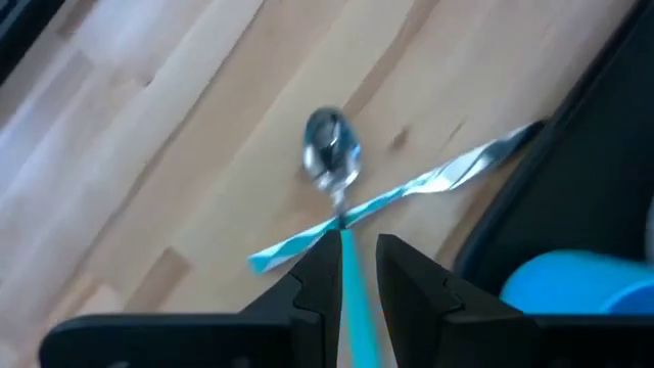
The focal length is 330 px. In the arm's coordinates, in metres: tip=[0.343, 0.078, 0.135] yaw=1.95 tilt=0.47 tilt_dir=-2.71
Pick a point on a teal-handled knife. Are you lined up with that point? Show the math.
Teal-handled knife: at (409, 189)
Going straight down, the gripper lands at: (348, 235)
Offset right in the picture ≈ 0.042 m
Offset up in the picture ≈ 0.033 m
Picture right, in the arm's axes = (cos(yaw), sin(yaw)) = (cos(1.95), sin(1.95)) = (-0.370, 0.929)
Picture up, in the arm's axes = (-sin(yaw), cos(yaw)) = (-0.929, -0.370)
Move = offset right × picture right + offset up × picture up = 0.042 × (-0.370, 0.929) + 0.033 × (-0.929, -0.370) = (-0.046, 0.027) m
Target = tip + move = (0.343, 0.078) + (-0.046, 0.027) = (0.297, 0.105) m
Distance to move = √((-0.046)² + 0.027²) = 0.053 m
Lined up (within 0.02 m)? 0.053 ≥ 0.02, so no
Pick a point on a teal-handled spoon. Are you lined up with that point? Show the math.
Teal-handled spoon: at (329, 153)
Going straight down, the gripper lands at: (348, 235)
Offset right in the picture ≈ -0.014 m
Offset up in the picture ≈ 0.056 m
Picture right, in the arm's axes = (cos(yaw), sin(yaw)) = (cos(1.95), sin(1.95)) = (-0.370, 0.929)
Picture up, in the arm's axes = (-sin(yaw), cos(yaw)) = (-0.929, -0.370)
Move = offset right × picture right + offset up × picture up = -0.014 × (-0.370, 0.929) + 0.056 × (-0.929, -0.370) = (-0.047, -0.034) m
Target = tip + move = (0.343, 0.078) + (-0.047, -0.034) = (0.296, 0.044) m
Distance to move = √((-0.047)² + (-0.034)²) = 0.058 m
Lined up (within 0.02 m)? 0.058 ≥ 0.02, so no
